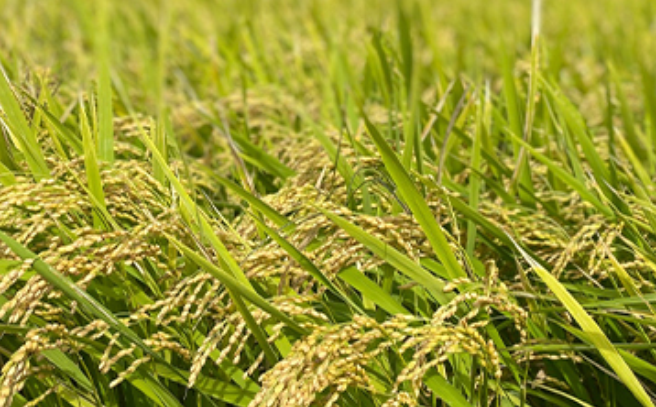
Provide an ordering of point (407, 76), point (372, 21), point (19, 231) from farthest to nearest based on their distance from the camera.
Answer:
point (372, 21), point (407, 76), point (19, 231)

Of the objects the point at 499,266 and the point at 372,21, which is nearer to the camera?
the point at 499,266

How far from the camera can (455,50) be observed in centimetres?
307

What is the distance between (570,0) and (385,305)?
5.12 metres

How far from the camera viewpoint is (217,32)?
9.83 ft

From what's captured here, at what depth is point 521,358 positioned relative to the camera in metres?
1.10

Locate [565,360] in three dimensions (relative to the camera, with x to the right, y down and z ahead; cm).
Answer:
(32, 21, 114)

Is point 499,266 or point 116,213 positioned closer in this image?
point 116,213

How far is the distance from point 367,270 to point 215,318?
226mm

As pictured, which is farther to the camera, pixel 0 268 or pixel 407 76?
pixel 407 76

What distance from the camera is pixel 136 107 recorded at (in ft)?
6.55

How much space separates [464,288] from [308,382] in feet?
0.94

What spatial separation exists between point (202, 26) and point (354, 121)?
161 cm

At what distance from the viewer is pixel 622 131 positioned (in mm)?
1978

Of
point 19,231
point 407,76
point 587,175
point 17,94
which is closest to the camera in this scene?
point 19,231

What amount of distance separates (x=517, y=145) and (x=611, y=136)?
0.64 feet

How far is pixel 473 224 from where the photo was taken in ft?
3.85

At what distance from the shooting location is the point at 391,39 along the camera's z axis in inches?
88.4

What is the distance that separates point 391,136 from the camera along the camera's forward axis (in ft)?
5.16

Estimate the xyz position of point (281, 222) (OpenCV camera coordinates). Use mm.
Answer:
(-65, 26, 1086)

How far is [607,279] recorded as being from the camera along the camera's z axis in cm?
128

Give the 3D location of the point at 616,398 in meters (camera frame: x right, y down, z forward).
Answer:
(0.38, 0.26, 1.12)

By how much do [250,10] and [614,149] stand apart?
241 cm
